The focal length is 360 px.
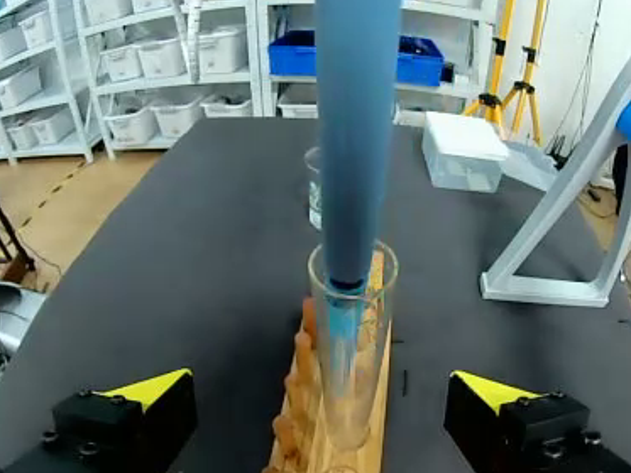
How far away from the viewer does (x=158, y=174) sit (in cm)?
52.0

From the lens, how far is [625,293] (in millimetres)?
315

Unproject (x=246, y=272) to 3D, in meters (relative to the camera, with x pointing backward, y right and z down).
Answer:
(-0.362, -0.071, 0.037)

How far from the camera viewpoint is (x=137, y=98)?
85.83 inches

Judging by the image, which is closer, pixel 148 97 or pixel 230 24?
pixel 230 24

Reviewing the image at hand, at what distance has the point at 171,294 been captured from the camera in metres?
0.339

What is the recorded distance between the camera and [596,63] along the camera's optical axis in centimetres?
161.7

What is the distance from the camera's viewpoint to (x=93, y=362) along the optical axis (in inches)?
10.76

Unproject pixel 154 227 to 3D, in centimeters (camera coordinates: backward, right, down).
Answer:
(-42.2, -20.4, -1.3)

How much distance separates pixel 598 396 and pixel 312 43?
7.092 ft

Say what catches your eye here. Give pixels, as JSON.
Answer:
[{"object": "clear test tube", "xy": [351, 347]}]

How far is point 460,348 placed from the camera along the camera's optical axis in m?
0.287

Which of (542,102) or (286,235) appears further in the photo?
(542,102)

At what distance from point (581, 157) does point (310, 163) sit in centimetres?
26.3

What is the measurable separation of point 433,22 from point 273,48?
102.2 centimetres

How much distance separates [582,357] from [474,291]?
0.453 ft

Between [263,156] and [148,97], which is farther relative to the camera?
[148,97]

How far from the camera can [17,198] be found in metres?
1.936
